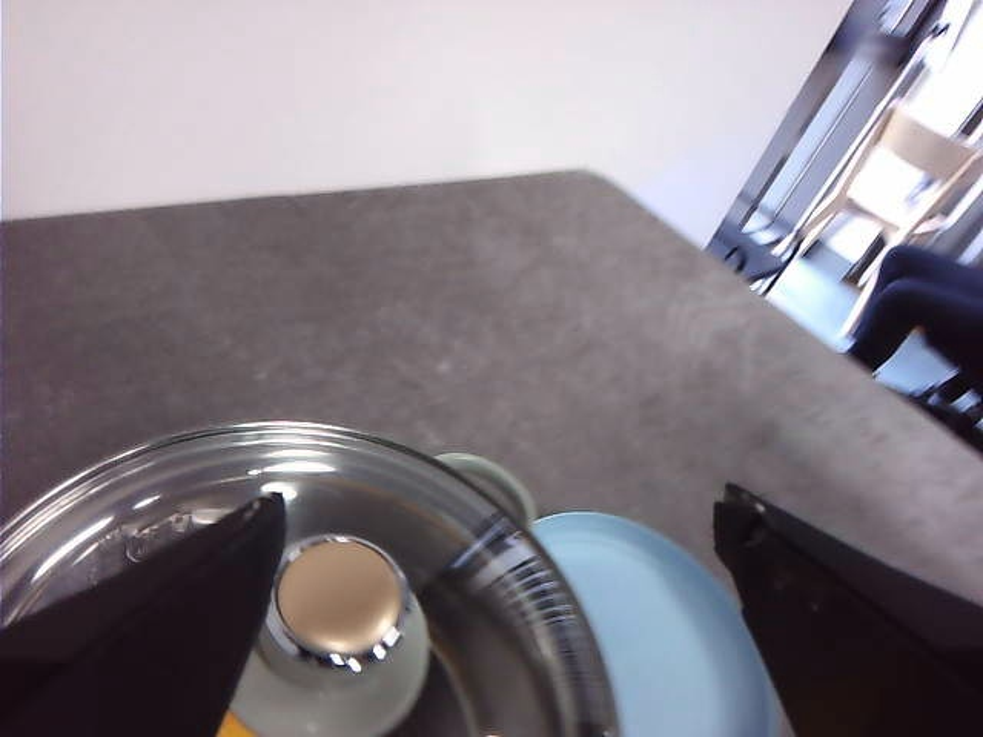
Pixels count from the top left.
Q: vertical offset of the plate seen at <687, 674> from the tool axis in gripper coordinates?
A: down 278mm
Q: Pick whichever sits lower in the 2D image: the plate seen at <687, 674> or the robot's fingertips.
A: the plate seen at <687, 674>
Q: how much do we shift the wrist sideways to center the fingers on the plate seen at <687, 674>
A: right 121mm
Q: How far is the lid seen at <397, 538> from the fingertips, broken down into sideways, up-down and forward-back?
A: left 50mm, down 118mm and forward 165mm
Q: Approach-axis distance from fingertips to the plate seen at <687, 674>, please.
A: 246mm
